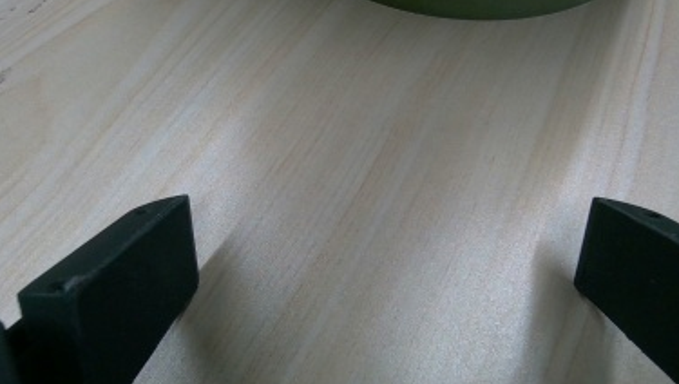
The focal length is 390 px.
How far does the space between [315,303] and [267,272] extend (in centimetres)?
1.4

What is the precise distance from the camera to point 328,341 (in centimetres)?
9.0

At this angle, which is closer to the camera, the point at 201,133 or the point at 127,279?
the point at 127,279

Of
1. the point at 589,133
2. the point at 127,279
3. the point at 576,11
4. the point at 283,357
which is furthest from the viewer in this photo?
the point at 576,11

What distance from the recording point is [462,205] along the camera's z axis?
104 mm

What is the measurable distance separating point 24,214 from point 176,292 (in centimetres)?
5.9

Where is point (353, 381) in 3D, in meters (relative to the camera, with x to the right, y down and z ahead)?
(0.003, 0.041, 0.086)

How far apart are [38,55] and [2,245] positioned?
0.220 feet

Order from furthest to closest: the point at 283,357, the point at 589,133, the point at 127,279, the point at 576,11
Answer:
the point at 576,11
the point at 589,133
the point at 283,357
the point at 127,279

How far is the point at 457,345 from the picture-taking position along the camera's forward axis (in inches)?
3.51

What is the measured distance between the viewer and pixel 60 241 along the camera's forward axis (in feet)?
0.334

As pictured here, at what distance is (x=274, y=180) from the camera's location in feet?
0.356

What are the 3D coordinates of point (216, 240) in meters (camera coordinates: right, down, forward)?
(-0.031, 0.012, 0.101)

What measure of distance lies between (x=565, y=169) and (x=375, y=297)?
0.214 ft

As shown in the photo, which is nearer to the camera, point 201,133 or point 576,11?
point 201,133

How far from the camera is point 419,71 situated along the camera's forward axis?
0.124 meters

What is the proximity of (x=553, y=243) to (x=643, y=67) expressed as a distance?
7.5cm

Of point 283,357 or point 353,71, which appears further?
point 353,71

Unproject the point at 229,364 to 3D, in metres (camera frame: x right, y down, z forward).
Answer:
(-0.024, 0.038, 0.088)

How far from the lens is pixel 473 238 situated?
100mm

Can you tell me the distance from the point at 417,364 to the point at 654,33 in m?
0.138

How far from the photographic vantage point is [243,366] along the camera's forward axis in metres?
0.088

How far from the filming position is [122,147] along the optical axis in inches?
4.49
